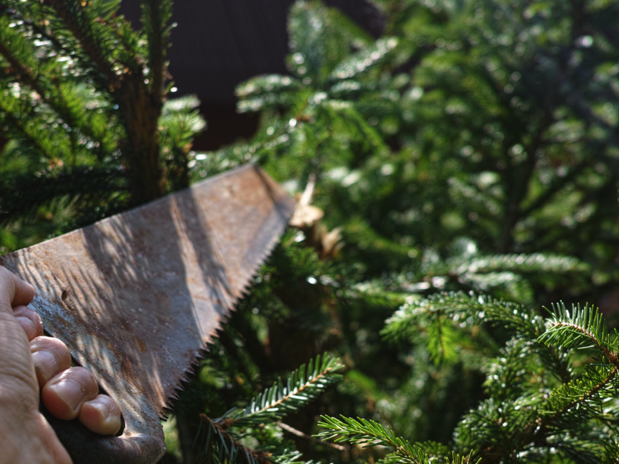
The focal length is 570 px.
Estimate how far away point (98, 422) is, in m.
0.30
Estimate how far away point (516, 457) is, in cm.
42.7
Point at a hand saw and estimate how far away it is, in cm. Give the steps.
Position in the image: (138, 304)
Edges: (42, 409), (271, 180)
Apparent span = sqrt((271 - 42)**2 + (409 - 180)**2) = 324 px
Actual span ~ 23.0 cm
Distance from the camera = focal length * actual span / apparent span = 570 * 23.0 / 324 = 40.5 cm
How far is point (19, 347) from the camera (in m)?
0.29
